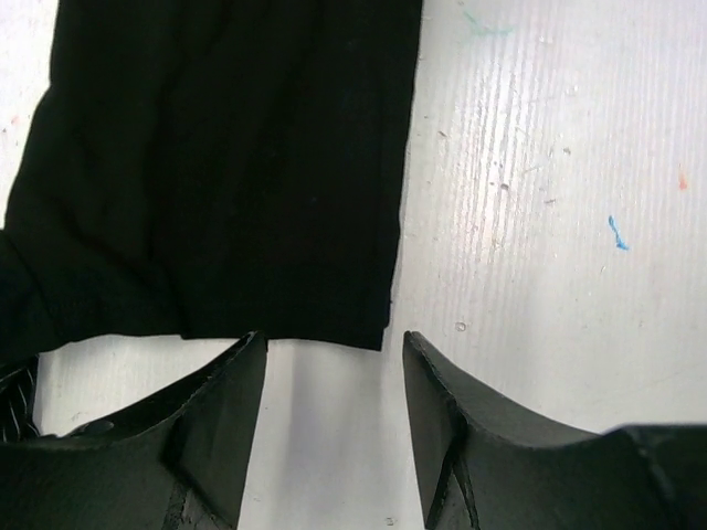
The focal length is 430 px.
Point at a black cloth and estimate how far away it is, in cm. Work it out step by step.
Pixel: (221, 166)
Edges: (14, 182), (401, 182)
Apparent size = 401 − 14 = 387 px
Actual size ≈ 16.0 cm
Depth = focal length × actual size / apparent size = 430 × 16.0 / 387 = 17.8 cm
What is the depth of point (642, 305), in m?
0.188
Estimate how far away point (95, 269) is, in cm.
17.5
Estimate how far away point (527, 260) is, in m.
0.190
